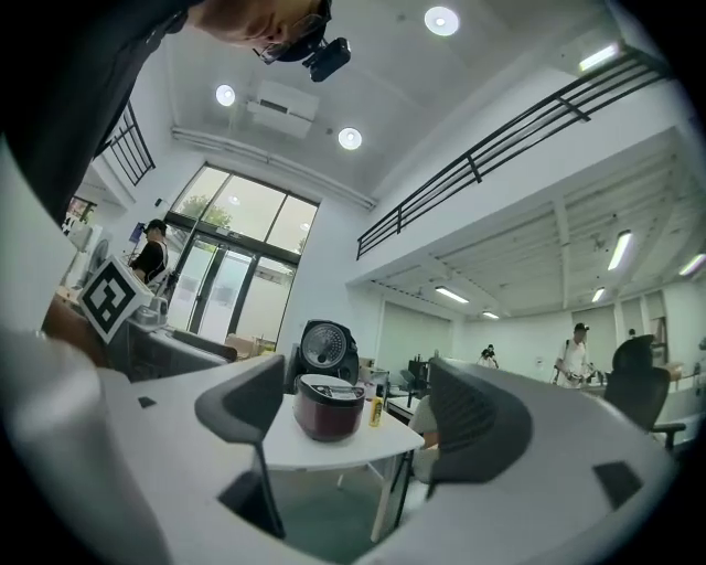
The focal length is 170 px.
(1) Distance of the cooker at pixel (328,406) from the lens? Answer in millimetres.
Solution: 448 millimetres.
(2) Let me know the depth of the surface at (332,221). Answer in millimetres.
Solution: 4267 millimetres.
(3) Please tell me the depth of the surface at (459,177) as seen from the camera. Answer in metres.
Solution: 1.926 metres.
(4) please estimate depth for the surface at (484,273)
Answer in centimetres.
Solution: 262.7 centimetres.
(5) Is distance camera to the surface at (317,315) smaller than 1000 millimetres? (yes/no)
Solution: No.
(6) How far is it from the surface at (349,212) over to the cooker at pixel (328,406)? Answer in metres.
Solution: 4.681 metres.
